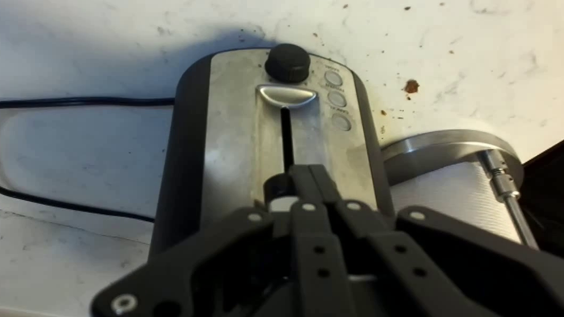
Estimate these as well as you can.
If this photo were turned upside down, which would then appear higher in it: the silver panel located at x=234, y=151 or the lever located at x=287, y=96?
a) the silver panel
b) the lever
a)
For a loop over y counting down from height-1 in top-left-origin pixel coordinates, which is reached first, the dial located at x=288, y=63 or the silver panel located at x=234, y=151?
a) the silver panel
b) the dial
a)
